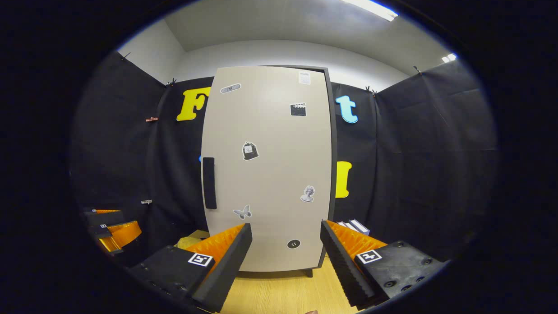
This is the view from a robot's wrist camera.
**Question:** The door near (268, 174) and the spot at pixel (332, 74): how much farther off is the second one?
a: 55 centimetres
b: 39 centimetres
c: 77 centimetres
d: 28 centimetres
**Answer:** c

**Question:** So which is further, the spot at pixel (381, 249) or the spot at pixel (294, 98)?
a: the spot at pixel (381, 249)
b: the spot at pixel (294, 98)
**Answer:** b

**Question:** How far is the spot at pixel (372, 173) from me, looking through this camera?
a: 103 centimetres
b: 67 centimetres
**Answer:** a

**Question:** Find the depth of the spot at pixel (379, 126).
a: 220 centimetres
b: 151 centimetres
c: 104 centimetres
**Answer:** c

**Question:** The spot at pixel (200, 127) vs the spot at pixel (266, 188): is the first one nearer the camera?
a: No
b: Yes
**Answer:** a

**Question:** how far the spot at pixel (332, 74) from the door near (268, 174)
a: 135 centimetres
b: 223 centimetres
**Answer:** a

